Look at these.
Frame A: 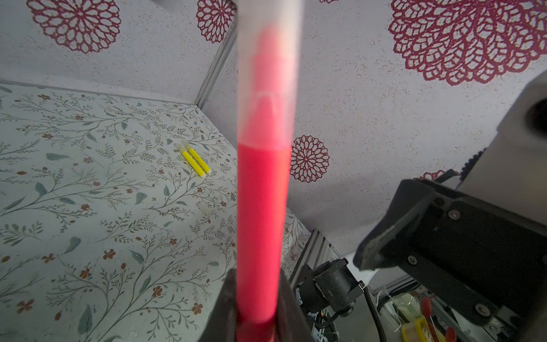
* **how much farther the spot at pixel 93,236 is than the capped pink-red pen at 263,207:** 262mm
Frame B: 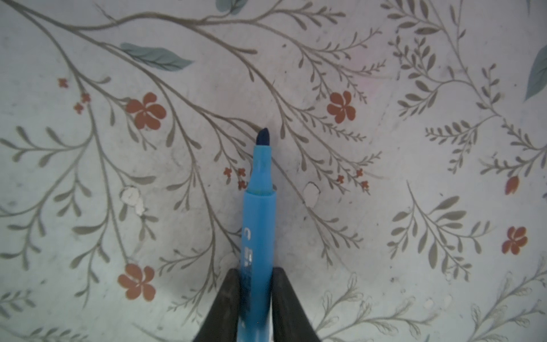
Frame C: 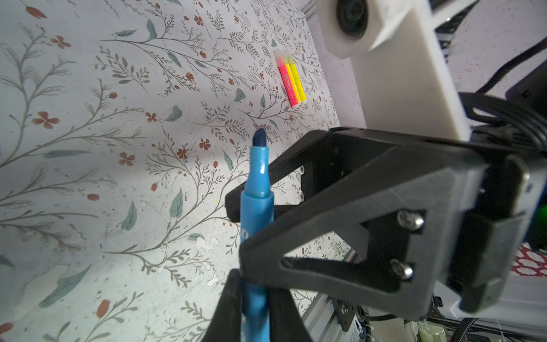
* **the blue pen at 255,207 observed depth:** 80mm
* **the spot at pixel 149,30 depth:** 246mm
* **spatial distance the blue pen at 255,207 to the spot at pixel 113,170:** 171mm
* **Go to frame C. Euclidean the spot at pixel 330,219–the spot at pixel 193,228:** 186mm
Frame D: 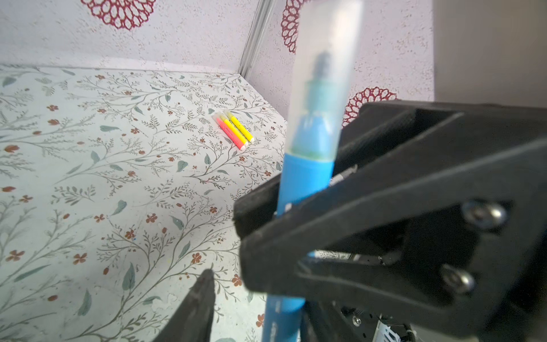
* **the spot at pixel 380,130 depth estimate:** 79mm
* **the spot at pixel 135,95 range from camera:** 482mm
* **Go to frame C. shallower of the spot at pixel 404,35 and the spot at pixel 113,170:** the spot at pixel 404,35
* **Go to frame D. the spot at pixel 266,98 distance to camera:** 838mm
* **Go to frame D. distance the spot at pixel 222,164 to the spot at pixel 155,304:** 272mm
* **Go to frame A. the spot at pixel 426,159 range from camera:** 557mm
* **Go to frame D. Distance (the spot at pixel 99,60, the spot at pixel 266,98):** 564mm
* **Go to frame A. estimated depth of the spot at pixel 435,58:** 514mm
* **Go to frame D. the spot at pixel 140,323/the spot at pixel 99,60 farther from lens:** the spot at pixel 99,60
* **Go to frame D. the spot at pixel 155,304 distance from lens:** 251mm
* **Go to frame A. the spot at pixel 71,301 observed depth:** 253mm
